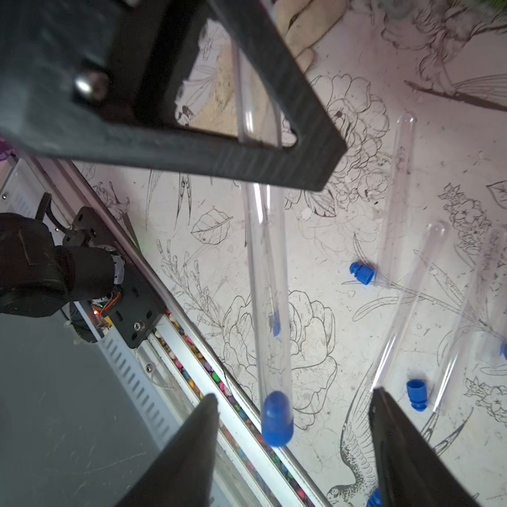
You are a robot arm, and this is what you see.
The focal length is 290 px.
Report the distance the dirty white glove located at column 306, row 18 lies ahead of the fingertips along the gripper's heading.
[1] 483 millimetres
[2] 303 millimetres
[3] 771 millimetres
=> 2
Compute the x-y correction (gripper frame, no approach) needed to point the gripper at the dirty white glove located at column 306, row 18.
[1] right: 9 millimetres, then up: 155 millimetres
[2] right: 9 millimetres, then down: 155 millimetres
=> 1
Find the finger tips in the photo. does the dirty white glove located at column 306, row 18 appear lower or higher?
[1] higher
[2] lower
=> 1
